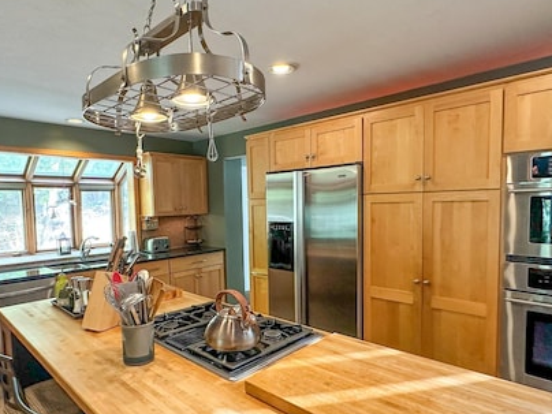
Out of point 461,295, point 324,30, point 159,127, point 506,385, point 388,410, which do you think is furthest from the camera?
point 461,295

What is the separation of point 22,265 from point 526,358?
4276 mm

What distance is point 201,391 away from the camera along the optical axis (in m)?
1.17

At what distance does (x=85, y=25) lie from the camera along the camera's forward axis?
1.80 meters

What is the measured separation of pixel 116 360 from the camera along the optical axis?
140cm

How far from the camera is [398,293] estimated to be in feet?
8.69

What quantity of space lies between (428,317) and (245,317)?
1.59 meters

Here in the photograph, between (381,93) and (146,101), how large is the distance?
230 centimetres

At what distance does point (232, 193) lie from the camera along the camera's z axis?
16.3 feet

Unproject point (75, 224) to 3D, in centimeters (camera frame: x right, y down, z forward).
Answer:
(-249, 22, 424)

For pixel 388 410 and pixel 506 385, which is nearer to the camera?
pixel 388 410

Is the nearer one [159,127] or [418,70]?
[159,127]

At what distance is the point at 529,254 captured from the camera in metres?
2.15

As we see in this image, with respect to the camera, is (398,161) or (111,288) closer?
(111,288)

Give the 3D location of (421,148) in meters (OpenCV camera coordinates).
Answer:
(0.96, -0.39, 2.55)

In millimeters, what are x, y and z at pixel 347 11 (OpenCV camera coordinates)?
(332, -936, 1839)

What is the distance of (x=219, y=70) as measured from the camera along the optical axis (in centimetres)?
105

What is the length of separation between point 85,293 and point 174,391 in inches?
46.6

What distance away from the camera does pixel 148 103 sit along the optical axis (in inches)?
58.2

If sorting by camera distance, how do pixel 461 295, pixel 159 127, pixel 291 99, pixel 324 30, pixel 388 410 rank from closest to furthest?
pixel 388 410 < pixel 159 127 < pixel 324 30 < pixel 461 295 < pixel 291 99

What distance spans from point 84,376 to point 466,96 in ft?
8.40

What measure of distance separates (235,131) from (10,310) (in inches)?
126

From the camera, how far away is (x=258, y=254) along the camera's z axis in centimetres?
359
